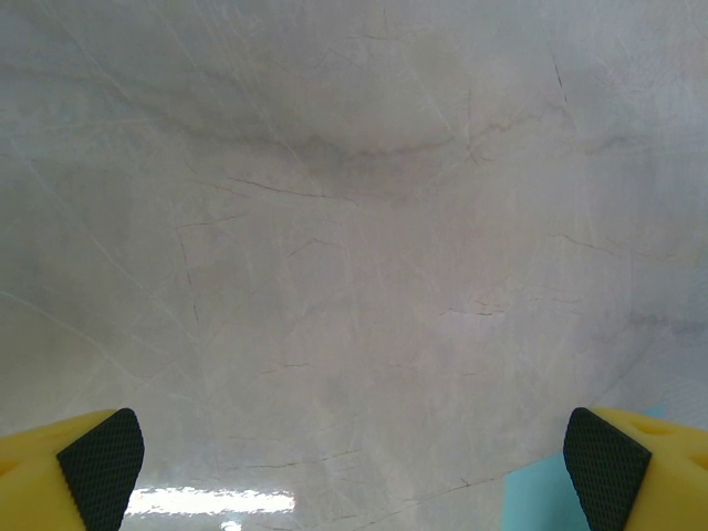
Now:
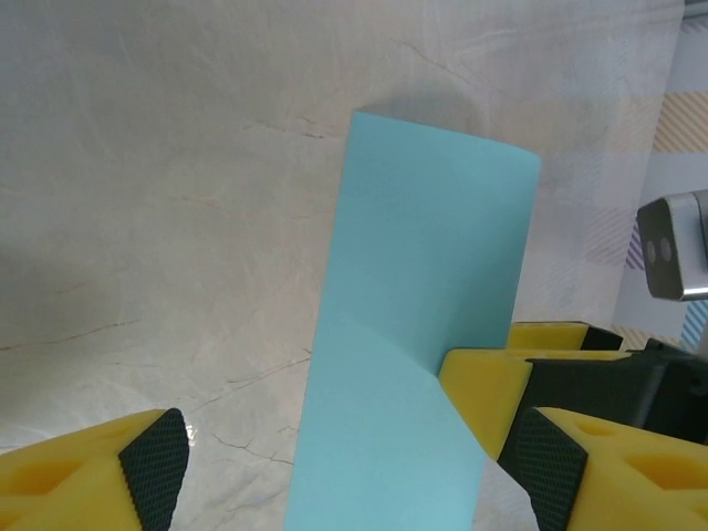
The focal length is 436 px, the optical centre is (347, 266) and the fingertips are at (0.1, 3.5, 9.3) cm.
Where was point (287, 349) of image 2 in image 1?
[448, 477]
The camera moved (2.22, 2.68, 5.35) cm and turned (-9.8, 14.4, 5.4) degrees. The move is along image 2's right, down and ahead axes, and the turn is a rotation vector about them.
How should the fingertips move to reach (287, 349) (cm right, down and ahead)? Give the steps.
In image 1: (448, 477)
Lens distortion: small
Corrected for the turn = (448, 477) rotated by (9.8, -14.4, -5.4) degrees = (348, 382)
Shift in x = 348 − 287 = 61 px
Pixels from centre = 348 − 347 = 1 px
Depth = (focal length × move right − pixels from centre × move ahead) / shift = (436 × 2.22 − 1 × 5.35) / 61 = (967.92 − 5.35) / 61 = 962.57 / 61 = 15.8 cm
Right of the camera = (x − centre x) × depth / focal length = (287 − 347) × 15.8 / 436 = -2.2 cm
Down from the camera = (y − centre y) × depth / focal length = (349 − 266) × 15.8 / 436 = 3.0 cm
From the fingertips = (right, down, depth) − fingertips = (-2.2, 3.0, 15.8) − (0.1, 3.5, 9.3) = (-2.3, -0.5, 6.5) cm
Would the fingertips close on that exact spot? no
